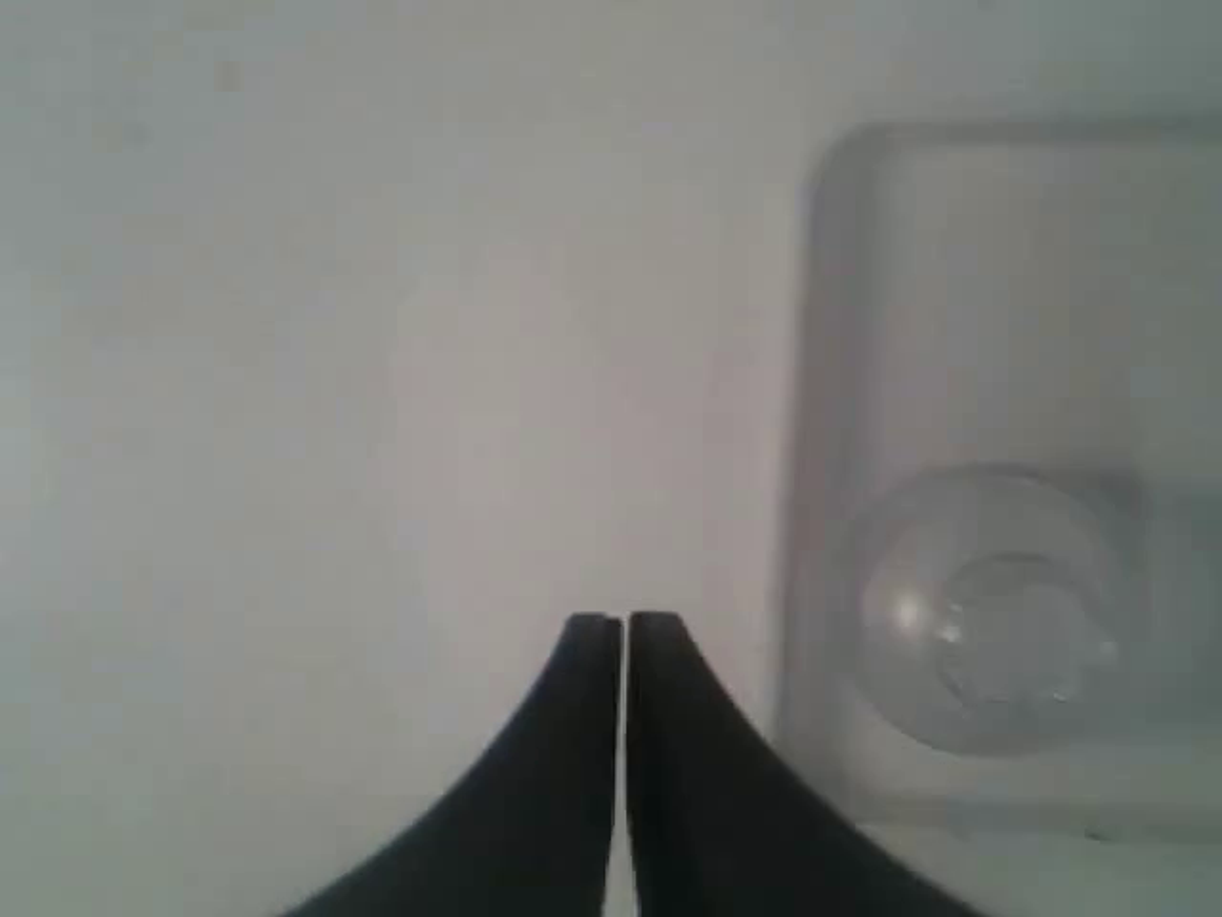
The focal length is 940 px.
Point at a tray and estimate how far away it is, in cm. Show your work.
Position in the image: (1012, 249)
Edge pixels: (998, 121), (998, 828)
Size in pixels = 828 - 121 = 707 px
Physical size ~ 22.8 cm
Distance from the camera = focal length * physical size / size in pixels = 940 * 22.8 / 707 = 30.3 cm
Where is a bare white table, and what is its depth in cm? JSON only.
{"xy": [342, 383], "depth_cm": 35.3}
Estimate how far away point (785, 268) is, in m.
0.325
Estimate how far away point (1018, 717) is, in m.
0.299
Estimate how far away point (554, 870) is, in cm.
6.6
